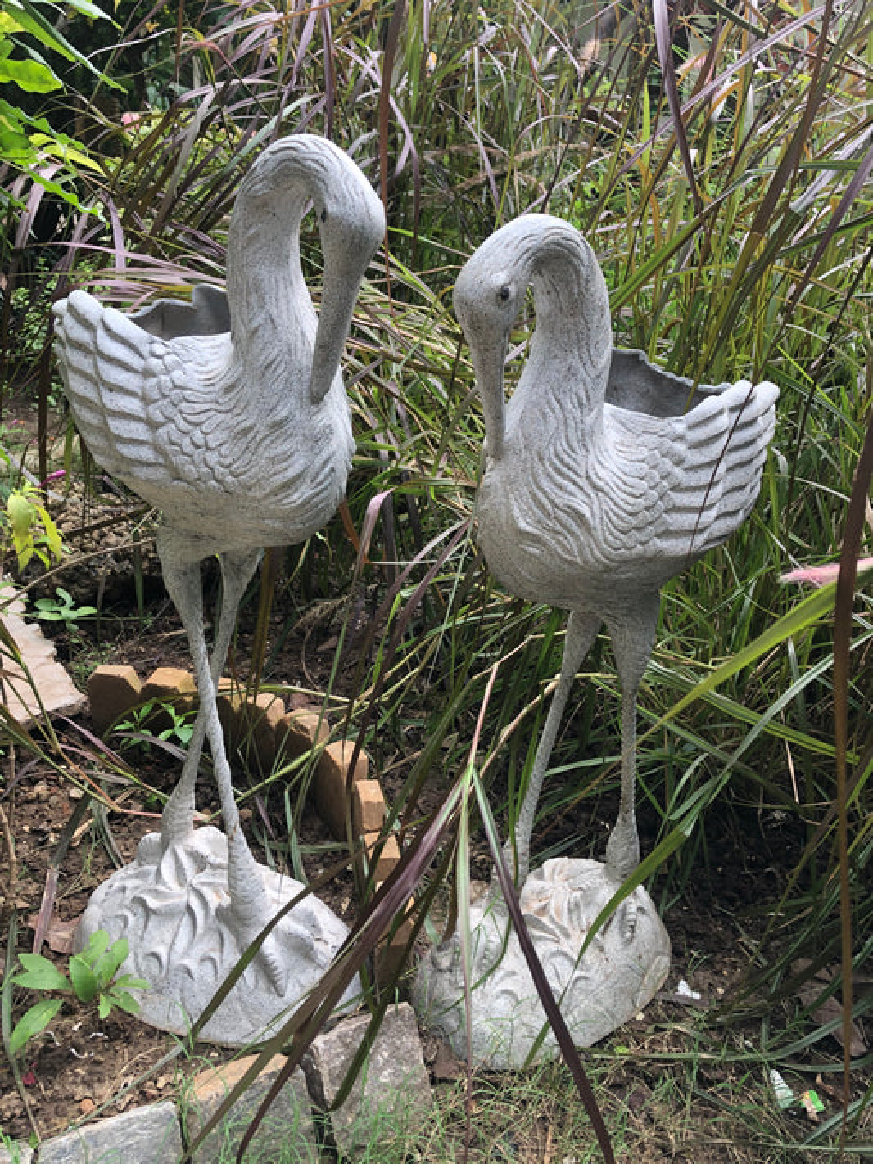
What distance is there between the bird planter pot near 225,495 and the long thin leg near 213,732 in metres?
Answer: 0.30
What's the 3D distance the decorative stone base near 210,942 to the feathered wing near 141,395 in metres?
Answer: 0.60
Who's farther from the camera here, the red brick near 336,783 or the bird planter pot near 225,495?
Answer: red brick
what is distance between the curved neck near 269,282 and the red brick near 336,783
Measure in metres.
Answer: 0.69
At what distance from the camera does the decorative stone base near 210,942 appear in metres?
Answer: 1.80
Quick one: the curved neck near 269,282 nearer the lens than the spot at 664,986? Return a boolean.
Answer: true
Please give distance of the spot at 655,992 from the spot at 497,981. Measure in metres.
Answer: 0.20
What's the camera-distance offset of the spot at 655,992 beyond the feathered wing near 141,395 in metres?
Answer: 0.31
